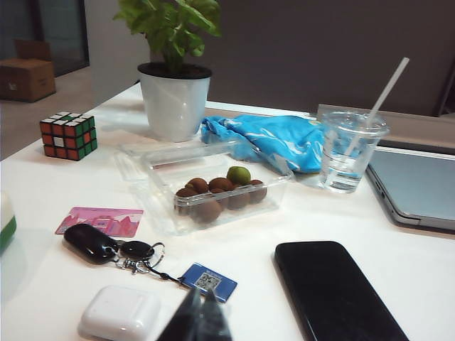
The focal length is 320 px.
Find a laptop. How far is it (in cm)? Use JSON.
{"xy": [413, 182], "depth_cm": 50.6}
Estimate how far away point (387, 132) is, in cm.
45.0
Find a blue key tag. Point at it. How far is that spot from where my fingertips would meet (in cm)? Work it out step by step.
Where the fingertips would meet: pixel (202, 300), depth ≈ 9.5 cm
Blue key tag: pixel (197, 276), depth ≈ 31.8 cm
Forward = object depth - fingertip depth = 31.8 - 9.5 = 22.3 cm
Right of the fingertips ≈ -2.6 cm
Down from the fingertips ≈ 6.6 cm
Straight-line distance = √(forward² + right² + down²) = √(22.3² + (-2.6)² + 6.6²) = 23.4 cm
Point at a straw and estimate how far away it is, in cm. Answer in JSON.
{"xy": [405, 60], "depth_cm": 46.8}
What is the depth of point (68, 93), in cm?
305.5
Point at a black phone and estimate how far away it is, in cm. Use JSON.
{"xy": [338, 307], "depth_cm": 29.0}
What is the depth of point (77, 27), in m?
3.420
